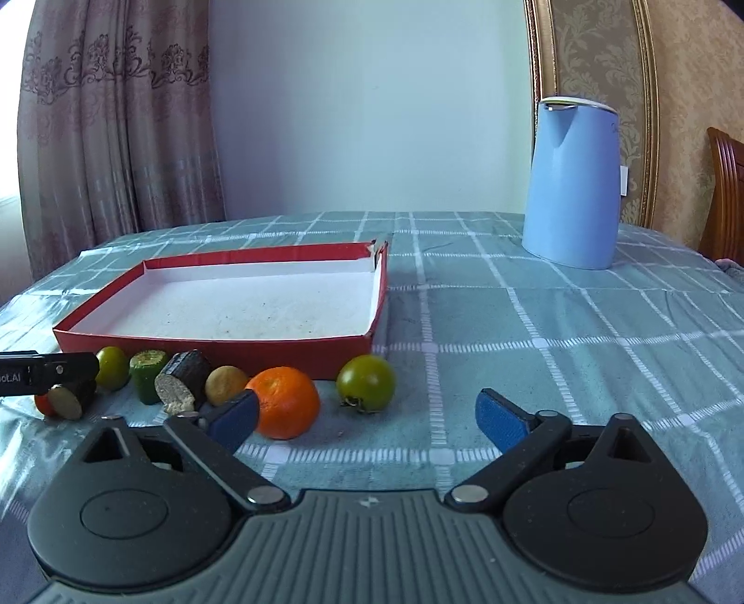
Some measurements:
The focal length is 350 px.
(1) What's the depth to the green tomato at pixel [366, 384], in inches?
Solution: The depth is 7.7 in.
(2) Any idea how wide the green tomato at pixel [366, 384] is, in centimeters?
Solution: About 3.4 cm, judging by the image.
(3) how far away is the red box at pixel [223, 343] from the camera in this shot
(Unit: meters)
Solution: It's 0.217 m away.
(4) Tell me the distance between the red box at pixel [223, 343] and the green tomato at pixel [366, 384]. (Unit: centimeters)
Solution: Just about 10.0 cm.
